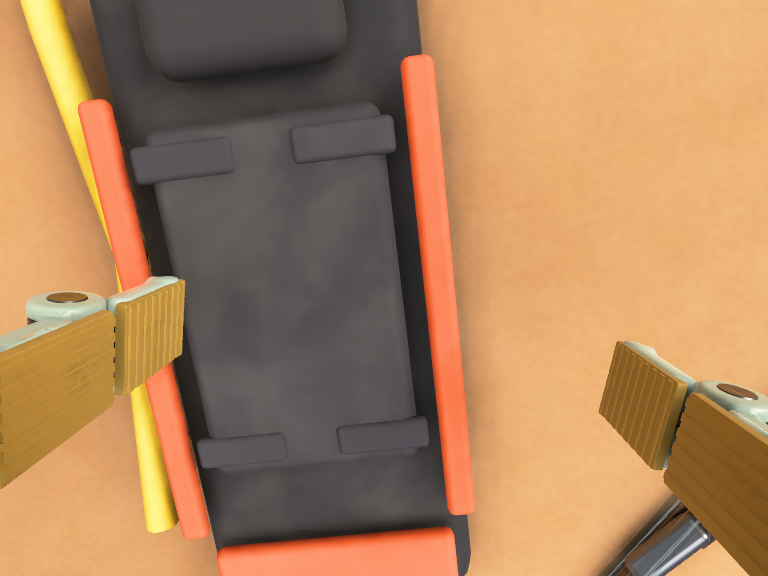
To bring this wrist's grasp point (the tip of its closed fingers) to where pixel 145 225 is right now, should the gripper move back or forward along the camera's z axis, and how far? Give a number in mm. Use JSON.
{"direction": "forward", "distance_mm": 37}

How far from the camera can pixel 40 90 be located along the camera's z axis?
0.814ft

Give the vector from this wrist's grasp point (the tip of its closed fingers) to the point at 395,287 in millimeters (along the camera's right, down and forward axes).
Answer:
(0, -24, 21)

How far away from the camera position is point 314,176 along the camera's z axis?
0.208m

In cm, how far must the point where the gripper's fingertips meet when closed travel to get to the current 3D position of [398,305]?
2.8

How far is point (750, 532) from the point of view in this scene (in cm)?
11.9

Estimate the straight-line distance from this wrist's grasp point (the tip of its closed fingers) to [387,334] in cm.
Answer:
2.4

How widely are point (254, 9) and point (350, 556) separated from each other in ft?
0.862

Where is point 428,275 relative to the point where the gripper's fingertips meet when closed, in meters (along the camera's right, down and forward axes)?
(0.015, -0.030, 0.018)

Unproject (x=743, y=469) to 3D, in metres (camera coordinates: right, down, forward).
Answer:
(0.093, 0.047, 0.123)

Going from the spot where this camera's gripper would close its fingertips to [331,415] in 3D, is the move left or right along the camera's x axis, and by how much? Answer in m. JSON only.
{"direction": "left", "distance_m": 0.030}

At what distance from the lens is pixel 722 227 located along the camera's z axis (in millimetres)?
256

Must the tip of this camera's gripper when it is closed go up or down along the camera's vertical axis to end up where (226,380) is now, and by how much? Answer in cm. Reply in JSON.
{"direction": "down", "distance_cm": 2.0}

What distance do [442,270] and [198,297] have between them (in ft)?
0.370

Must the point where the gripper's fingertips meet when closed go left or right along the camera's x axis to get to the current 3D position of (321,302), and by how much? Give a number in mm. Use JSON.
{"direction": "left", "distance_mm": 34}

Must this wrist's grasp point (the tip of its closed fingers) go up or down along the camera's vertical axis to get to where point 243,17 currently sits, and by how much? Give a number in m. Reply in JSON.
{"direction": "up", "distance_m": 0.131}

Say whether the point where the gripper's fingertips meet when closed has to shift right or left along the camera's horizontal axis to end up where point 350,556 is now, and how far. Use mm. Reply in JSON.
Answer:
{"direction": "left", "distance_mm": 23}

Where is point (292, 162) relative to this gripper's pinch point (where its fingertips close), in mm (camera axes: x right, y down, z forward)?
(-44, -78, 8)

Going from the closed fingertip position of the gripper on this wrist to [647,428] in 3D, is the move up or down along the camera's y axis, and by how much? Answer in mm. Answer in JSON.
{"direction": "down", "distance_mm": 24}

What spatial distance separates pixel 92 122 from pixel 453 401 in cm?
20.3
